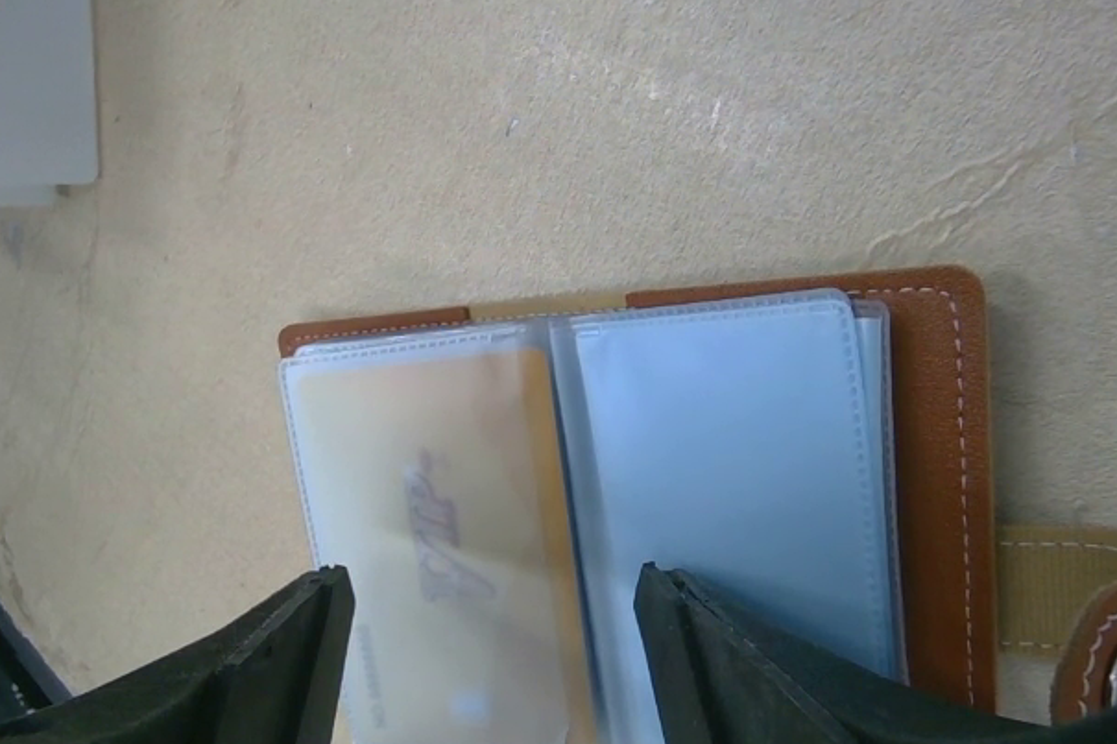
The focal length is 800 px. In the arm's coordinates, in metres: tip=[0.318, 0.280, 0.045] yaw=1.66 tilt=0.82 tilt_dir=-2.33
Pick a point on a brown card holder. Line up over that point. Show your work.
Brown card holder: pixel (1077, 580)
Where the gripper would land: (538, 525)
Error right in the image ≈ 0.088 m
Error up in the image ≈ 0.005 m, ignoring height (the point only appears below the landing spot because of the viewpoint)
Image right, in the arm's axes = (cos(yaw), sin(yaw)) = (cos(1.66), sin(1.66)) = (-0.089, 0.996)
Image up, in the arm's axes = (-sin(yaw), cos(yaw)) = (-0.996, -0.089)
Move = error right × image right + error up × image up = 0.088 × (-0.089, 0.996) + 0.005 × (-0.996, -0.089) = (-0.013, 0.087) m
Target = tip + move = (0.318, 0.280) + (-0.013, 0.087) = (0.305, 0.367) m
Distance to move = √((-0.013)² + 0.087²) = 0.088 m
Lined up before the move (within 0.02 m)? 0.088 ≥ 0.02, so no
